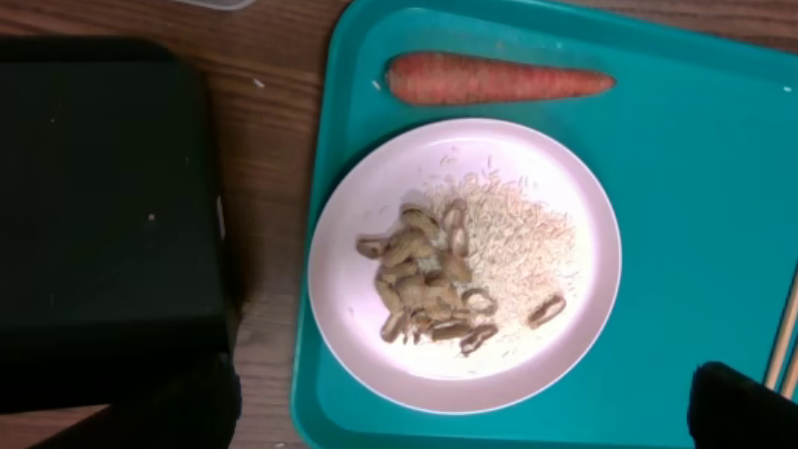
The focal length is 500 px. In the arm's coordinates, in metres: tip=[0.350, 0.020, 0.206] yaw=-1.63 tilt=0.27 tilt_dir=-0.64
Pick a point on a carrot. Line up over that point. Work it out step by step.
Carrot: at (431, 77)
Going straight down, the gripper lands at: (411, 183)
Gap right in the picture: about 0.011 m
Gap up in the picture: about 0.059 m
Picture right, in the arm's axes = (cos(yaw), sin(yaw)) = (cos(-1.63), sin(-1.63)) = (-0.059, -0.998)
Picture up, in the arm's axes = (-sin(yaw), cos(yaw)) = (0.998, -0.059)
Move = gap right * picture right + gap up * picture up = 0.011 * (-0.059, -0.998) + 0.059 * (0.998, -0.059) = (0.058, -0.014) m
Target = tip + move = (0.350, 0.020) + (0.058, -0.014) = (0.408, 0.006) m
Length of the move = sqrt(0.058^2 + (-0.014)^2) = 0.060 m
Lined up before the move (within 0.02 m)? 0.060 >= 0.02, so no
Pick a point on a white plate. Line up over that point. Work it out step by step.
White plate: at (425, 380)
Going straight down, the gripper lands at: (411, 183)
Gap right in the picture: about 0.008 m
Gap up in the picture: about -0.130 m
Picture right, in the arm's axes = (cos(yaw), sin(yaw)) = (cos(-1.63), sin(-1.63)) = (-0.059, -0.998)
Picture up, in the arm's axes = (-sin(yaw), cos(yaw)) = (0.998, -0.059)
Move = gap right * picture right + gap up * picture up = 0.008 * (-0.059, -0.998) + (-0.130) * (0.998, -0.059) = (-0.130, 0.000) m
Target = tip + move = (0.350, 0.020) + (-0.130, 0.000) = (0.220, 0.020) m
Length of the move = sqrt((-0.130)^2 + 0.000^2) = 0.130 m
Lined up before the move (within 0.02 m)? 0.130 >= 0.02, so no
